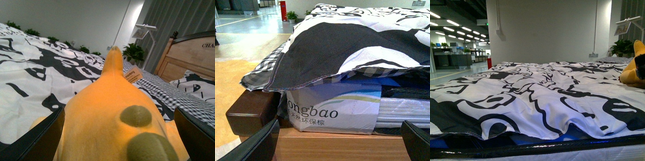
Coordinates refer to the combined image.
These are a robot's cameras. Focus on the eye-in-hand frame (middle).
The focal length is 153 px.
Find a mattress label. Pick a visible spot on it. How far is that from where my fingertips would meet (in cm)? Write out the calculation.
Where the fingertips would meet: pixel (338, 125), depth: about 10.2 cm
Mattress label: pixel (329, 110), depth: about 19.0 cm
Forward = object depth - fingertip depth = 19.0 - 10.2 = 8.8 cm
Right of the fingertips: about -0.4 cm
Down from the fingertips: about 0.0 cm
Straight-line distance = sqrt(forward^2 + right^2 + down^2) = sqrt(8.8^2 + (-0.4)^2 + 0.0^2) = 8.8 cm
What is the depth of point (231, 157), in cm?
6.5
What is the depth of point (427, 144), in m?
0.077
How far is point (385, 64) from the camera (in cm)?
16.2
